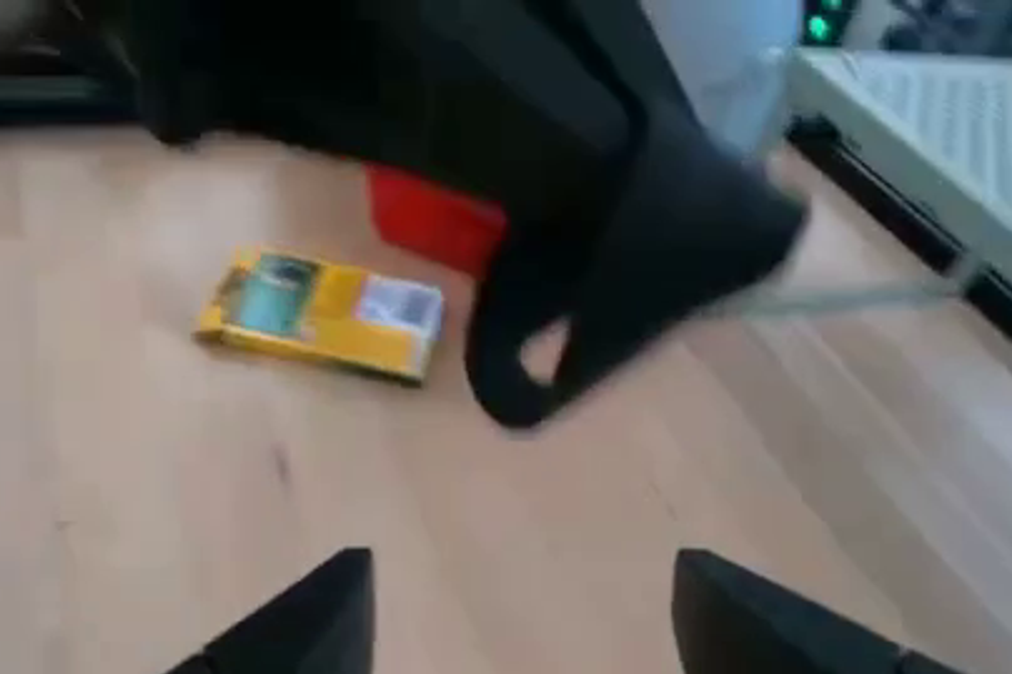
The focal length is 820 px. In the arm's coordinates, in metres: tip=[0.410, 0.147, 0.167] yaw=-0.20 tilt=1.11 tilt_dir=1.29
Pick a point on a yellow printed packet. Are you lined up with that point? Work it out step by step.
Yellow printed packet: pixel (324, 311)
Going straight down, the gripper lands: below the image
Error right in the image ≈ -0.052 m
Error up in the image ≈ 0.263 m
Image right, in the arm's axes = (cos(yaw), sin(yaw)) = (cos(-0.20), sin(-0.20)) = (0.980, -0.199)
Image up, in the arm's axes = (-sin(yaw), cos(yaw)) = (0.199, 0.980)
Move = error right × image right + error up × image up = -0.052 × (0.980, -0.199) + 0.263 × (0.199, 0.980) = (0.001, 0.268) m
New position = tip + move = (0.410, 0.147) + (0.001, 0.268) = (0.411, 0.415) m
Distance to move = √(0.001² + 0.268²) = 0.268 m
Lined up (within 0.02 m)? 0.268 ≥ 0.02, so no
